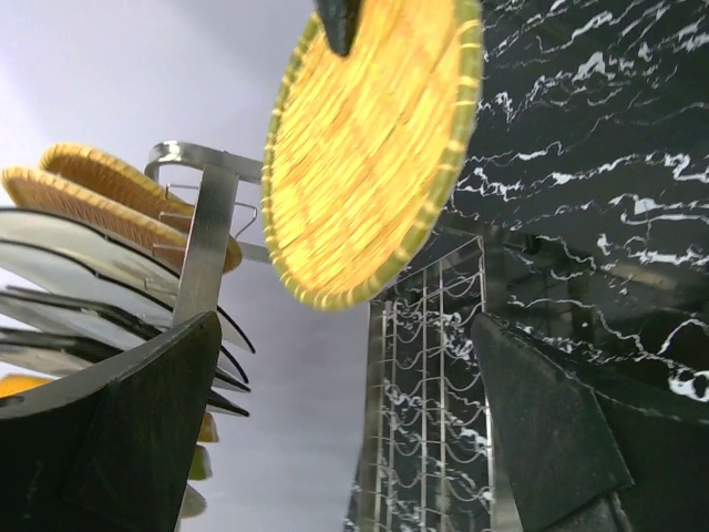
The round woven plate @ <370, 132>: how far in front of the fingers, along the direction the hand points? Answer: Around 10.8 centimetres forward.
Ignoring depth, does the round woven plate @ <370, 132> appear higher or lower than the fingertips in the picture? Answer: In the picture, the round woven plate @ <370, 132> appears higher than the fingertips.
